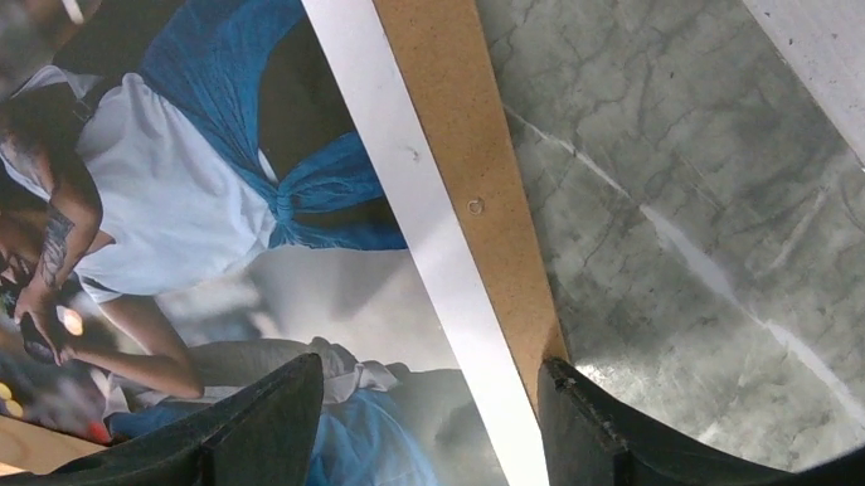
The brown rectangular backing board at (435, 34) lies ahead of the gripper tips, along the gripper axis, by 4 centimeters.
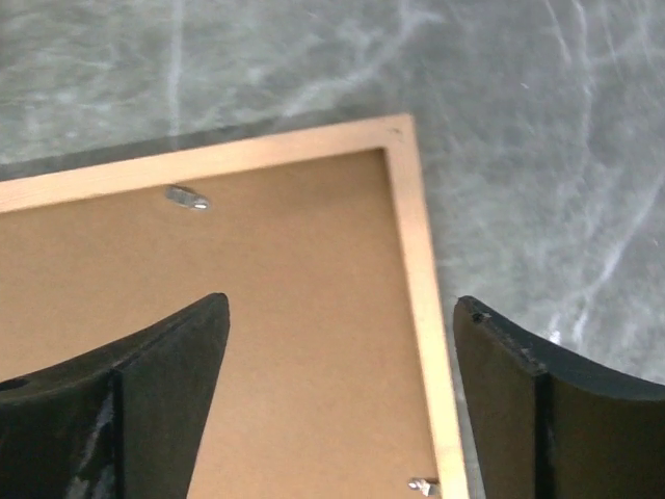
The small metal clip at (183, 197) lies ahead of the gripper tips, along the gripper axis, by 9 centimeters.
